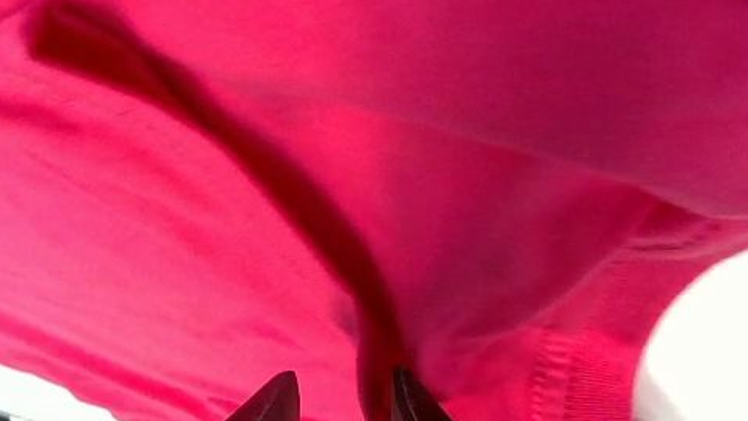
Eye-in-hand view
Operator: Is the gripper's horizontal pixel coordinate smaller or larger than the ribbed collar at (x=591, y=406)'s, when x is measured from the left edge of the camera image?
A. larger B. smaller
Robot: B.
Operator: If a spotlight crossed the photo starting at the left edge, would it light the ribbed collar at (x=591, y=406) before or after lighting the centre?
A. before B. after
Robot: B.
